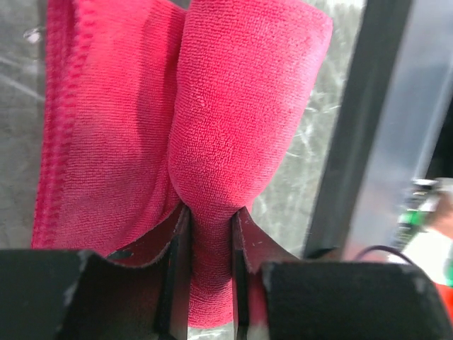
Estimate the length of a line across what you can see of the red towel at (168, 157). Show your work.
Actual size: about 9.6 cm
Edge pixels: (43, 149), (277, 165)
Size in the image = sqrt((277 - 43)^2 + (165 - 149)^2) = 235 px
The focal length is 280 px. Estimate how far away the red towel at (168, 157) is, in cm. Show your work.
Depth = focal length * actual size / size in the image = 280 * 9.6 / 235 = 11.4 cm
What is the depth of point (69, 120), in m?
0.103
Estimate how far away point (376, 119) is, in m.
0.345
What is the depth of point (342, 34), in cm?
24.0
